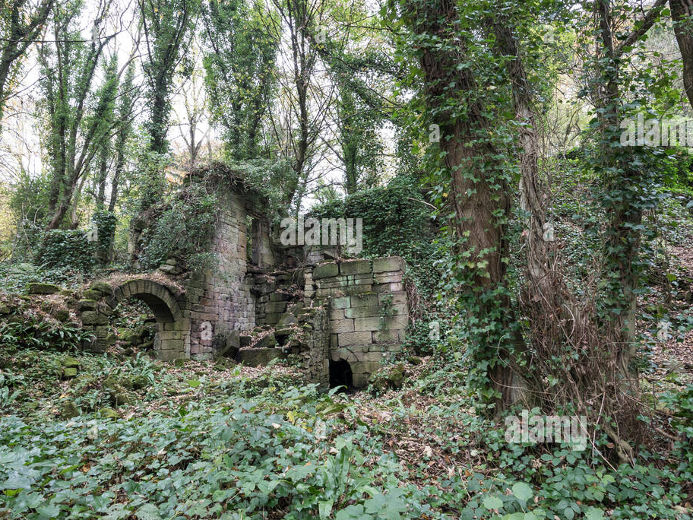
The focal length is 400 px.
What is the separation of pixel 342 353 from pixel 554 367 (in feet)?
16.7

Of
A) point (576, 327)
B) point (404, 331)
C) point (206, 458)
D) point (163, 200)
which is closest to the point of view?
point (206, 458)

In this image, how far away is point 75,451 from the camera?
3092 millimetres

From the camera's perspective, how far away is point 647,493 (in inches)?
126

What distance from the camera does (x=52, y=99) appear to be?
52.8 feet

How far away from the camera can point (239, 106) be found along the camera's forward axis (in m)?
16.0

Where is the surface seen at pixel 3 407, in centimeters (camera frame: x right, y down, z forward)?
(-431, 184, 471)

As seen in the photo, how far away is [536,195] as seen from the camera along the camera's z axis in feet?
13.9

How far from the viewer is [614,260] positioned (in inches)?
158

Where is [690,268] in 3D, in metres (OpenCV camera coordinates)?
(6.33, 0.17, 7.87)

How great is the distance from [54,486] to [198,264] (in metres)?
8.67

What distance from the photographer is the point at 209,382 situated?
5.81 m

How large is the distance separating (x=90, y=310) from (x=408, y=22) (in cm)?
753

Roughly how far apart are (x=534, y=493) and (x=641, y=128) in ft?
11.4

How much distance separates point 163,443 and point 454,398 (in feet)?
11.3

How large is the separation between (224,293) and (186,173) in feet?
12.2

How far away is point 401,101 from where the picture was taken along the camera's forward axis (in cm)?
497

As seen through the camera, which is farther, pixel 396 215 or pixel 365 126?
pixel 365 126

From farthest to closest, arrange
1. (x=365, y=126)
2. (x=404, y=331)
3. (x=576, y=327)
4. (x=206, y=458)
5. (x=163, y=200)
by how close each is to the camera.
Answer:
1. (x=365, y=126)
2. (x=163, y=200)
3. (x=404, y=331)
4. (x=576, y=327)
5. (x=206, y=458)

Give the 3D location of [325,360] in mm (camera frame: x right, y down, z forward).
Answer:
(-459, 2055, 8095)

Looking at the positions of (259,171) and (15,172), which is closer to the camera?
(259,171)

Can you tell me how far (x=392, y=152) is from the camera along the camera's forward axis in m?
15.9

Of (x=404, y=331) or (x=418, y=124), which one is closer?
(x=418, y=124)
